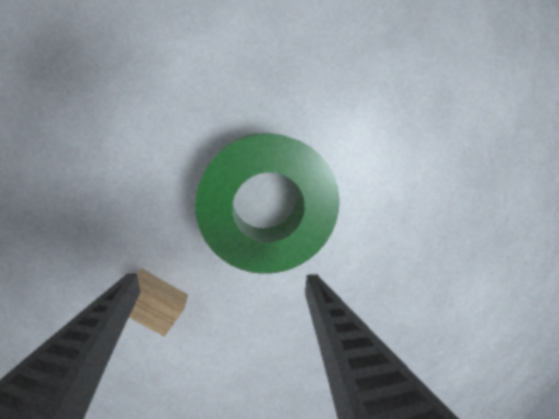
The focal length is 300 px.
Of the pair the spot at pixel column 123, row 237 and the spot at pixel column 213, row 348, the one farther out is the spot at pixel column 213, row 348.
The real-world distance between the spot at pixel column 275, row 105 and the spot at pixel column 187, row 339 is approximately fifteen centimetres.
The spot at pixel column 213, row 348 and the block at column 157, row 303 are five centimetres apart.
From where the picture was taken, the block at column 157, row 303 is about fourteen centimetres away.
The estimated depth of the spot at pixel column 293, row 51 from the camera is thirteen centimetres.
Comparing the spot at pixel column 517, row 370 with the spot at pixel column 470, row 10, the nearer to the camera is the spot at pixel column 470, row 10.
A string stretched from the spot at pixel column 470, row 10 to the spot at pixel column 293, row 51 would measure thirteen centimetres.
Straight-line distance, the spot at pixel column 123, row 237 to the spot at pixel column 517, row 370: forty-six centimetres.
